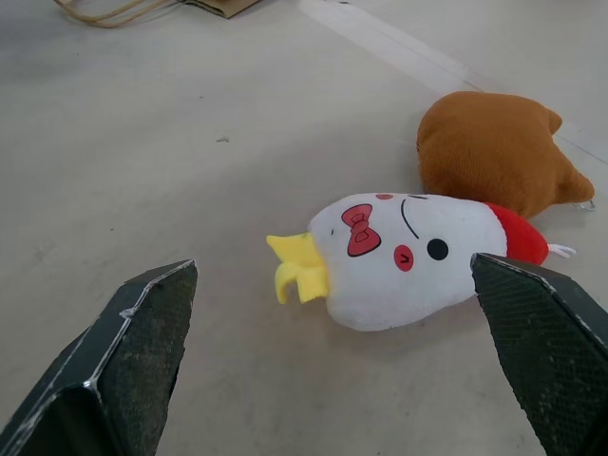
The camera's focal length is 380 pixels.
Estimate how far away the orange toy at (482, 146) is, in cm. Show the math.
Physical size ≈ 8.7 cm
Opposite edges: (418, 129), (579, 172)
Size in the image = √((579 - 418)² + (172 - 129)²) = 167 px
Depth = focal length × physical size / size in the image = 380 × 8.7 / 167 = 19.8 cm
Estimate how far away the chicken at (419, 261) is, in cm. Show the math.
Physical size ≈ 5.2 cm
Opposite edges: (391, 194), (440, 309)
Size in the image = √((440 - 391)² + (309 - 194)²) = 125 px
Depth = focal length × physical size / size in the image = 380 × 5.2 / 125 = 15.8 cm
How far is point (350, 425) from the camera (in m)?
0.143
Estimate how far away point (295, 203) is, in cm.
20.8
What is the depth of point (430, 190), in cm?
20.7
